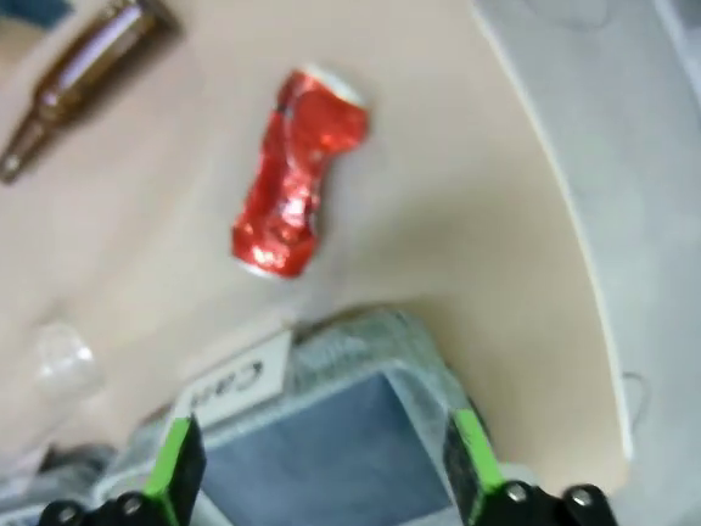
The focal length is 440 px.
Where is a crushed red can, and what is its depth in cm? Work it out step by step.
Pixel: (318, 121)
Edge pixels: (266, 274), (335, 76)
Size in pixels = sqrt((335 - 266)^2 + (274 - 76)^2) = 210 px
Real size ≈ 12.7 cm
Depth = focal length * real size / size in pixels = 440 * 12.7 / 210 = 26.6 cm
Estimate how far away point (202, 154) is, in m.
0.302
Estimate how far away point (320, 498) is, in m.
0.361
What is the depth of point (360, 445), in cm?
33.6
